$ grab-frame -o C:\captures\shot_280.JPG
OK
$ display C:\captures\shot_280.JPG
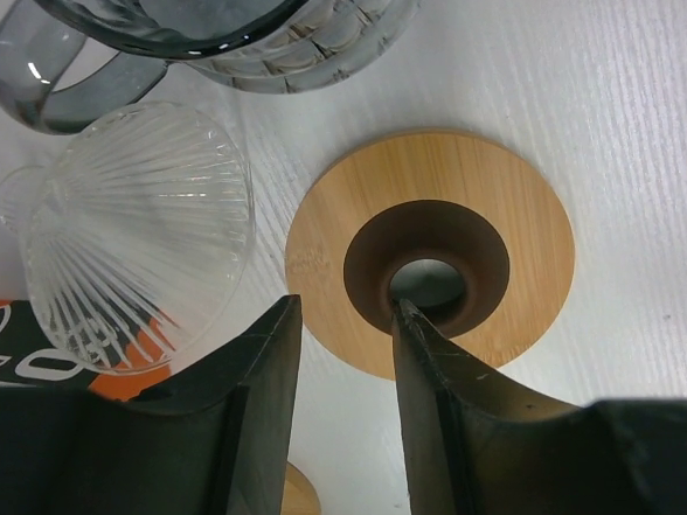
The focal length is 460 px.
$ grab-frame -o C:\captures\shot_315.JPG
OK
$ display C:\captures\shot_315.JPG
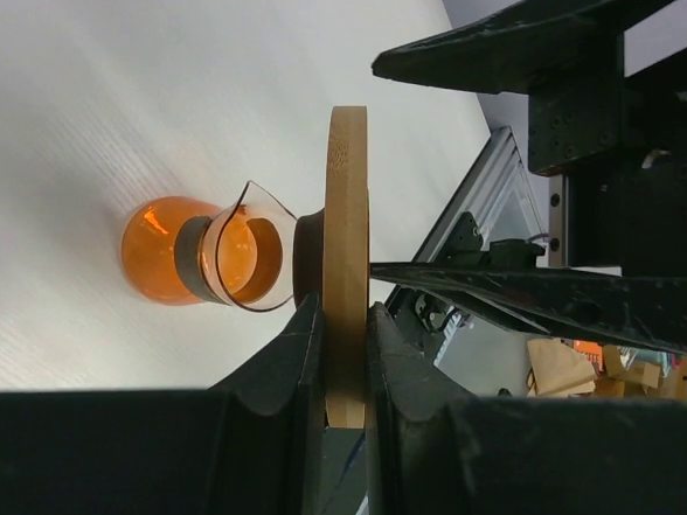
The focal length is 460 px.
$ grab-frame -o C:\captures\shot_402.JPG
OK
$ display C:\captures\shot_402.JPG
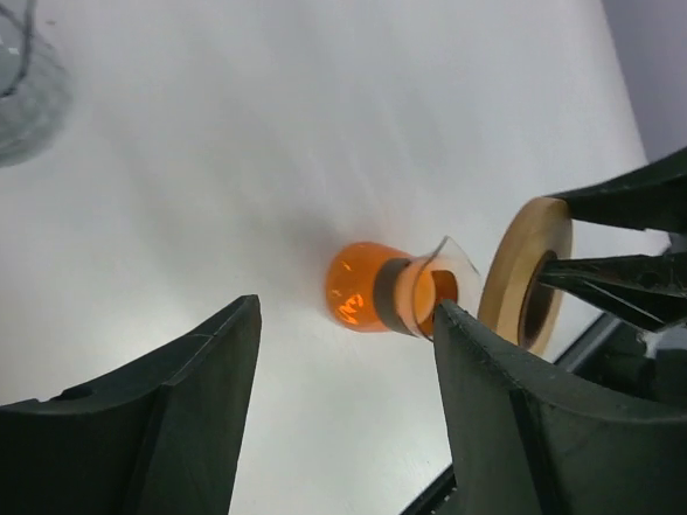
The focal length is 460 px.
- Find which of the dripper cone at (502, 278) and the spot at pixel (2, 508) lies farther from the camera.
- I think the dripper cone at (502, 278).
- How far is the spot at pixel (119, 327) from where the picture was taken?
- Roughly 36 centimetres from the viewpoint.
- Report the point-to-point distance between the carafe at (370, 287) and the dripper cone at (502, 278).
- Approximately 18 centimetres.
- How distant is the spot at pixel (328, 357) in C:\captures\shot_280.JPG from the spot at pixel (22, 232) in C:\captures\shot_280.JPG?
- Roughly 16 centimetres in a straight line.
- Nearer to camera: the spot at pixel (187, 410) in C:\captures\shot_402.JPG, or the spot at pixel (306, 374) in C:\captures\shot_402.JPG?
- The spot at pixel (187, 410) in C:\captures\shot_402.JPG, it seems.
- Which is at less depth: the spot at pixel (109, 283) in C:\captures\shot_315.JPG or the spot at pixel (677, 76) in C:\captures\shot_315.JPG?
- It's the spot at pixel (677, 76) in C:\captures\shot_315.JPG.
